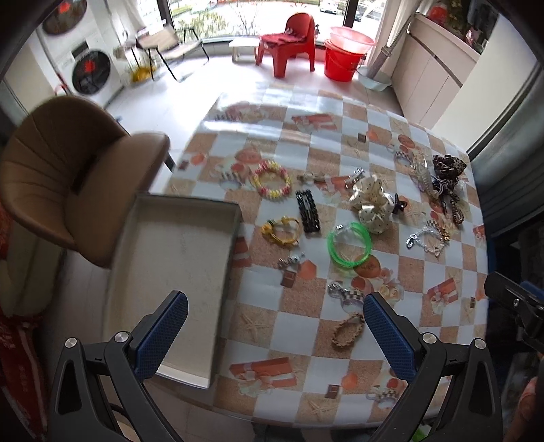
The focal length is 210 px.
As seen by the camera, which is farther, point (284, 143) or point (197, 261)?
point (284, 143)

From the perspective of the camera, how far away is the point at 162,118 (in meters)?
1.22

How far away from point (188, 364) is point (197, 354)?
2.7cm

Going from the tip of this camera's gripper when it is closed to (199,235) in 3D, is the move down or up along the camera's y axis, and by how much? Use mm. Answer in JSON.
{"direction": "up", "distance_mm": 30}

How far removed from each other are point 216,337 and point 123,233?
0.807 feet

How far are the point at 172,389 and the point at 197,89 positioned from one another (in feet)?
6.03

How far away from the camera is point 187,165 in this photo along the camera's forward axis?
392 mm

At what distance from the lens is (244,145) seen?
1.340 feet

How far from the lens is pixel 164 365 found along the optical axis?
0.26 metres

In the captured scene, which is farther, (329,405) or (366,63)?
(366,63)

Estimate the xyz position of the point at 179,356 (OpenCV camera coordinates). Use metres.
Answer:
(-0.154, 0.202, 0.271)

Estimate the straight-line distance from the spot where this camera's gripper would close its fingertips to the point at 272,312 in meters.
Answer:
0.20

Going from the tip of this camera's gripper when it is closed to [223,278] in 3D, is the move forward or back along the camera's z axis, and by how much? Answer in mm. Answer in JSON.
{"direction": "forward", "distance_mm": 156}

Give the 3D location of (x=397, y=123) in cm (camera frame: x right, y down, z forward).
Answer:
(33.3, -29.5, 44.0)

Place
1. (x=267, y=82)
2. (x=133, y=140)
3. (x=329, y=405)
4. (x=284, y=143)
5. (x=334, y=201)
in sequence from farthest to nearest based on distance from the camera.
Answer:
(x=133, y=140) → (x=267, y=82) → (x=284, y=143) → (x=334, y=201) → (x=329, y=405)

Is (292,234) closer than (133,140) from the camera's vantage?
Yes

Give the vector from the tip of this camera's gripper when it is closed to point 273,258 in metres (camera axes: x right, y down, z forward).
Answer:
(-0.001, 0.007, 0.203)

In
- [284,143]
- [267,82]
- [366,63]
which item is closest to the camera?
[284,143]

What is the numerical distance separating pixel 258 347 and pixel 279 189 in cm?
27.2

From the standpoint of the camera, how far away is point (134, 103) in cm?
132.4

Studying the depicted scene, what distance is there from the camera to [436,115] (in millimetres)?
755

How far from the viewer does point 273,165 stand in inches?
15.18

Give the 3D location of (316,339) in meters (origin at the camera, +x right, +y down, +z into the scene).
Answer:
(0.066, 0.166, 0.292)

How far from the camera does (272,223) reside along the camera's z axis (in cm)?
34.9

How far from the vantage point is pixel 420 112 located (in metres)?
0.93

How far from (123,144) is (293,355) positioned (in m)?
0.83

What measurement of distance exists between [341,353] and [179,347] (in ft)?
0.86
